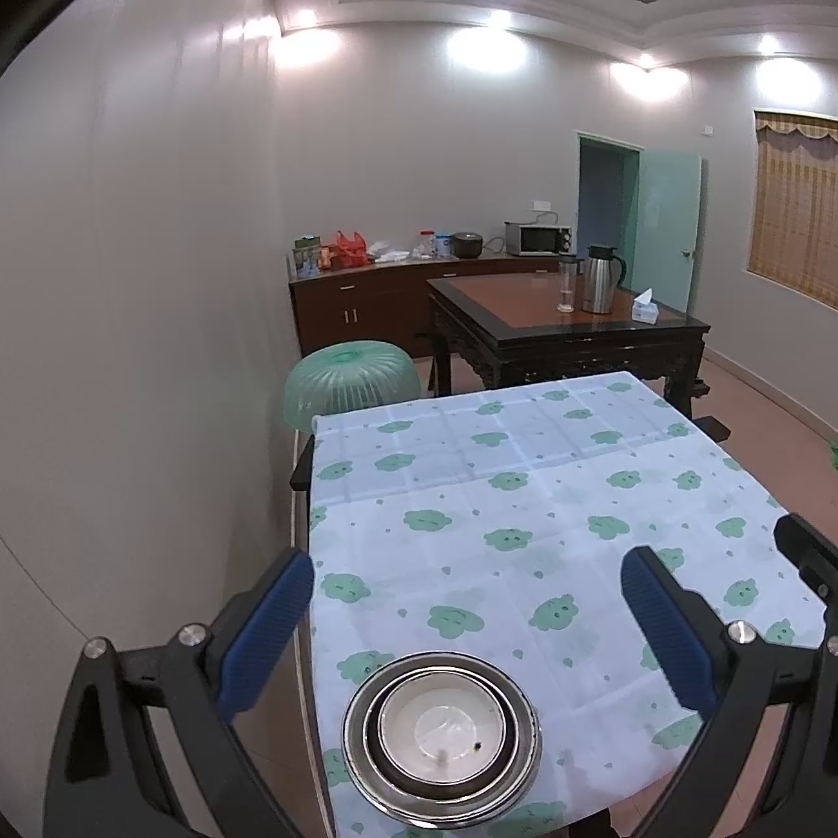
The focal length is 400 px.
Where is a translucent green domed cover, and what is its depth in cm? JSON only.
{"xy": [350, 381], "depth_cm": 136.6}
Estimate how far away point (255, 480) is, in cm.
108.6
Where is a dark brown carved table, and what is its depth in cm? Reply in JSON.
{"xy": [566, 321], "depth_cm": 128.0}
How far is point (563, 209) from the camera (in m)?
3.079
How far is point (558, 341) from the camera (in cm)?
117.5
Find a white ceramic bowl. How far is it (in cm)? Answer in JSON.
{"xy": [441, 725], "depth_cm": 32.5}
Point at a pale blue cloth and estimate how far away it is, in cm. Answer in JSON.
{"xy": [541, 503], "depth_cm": 60.8}
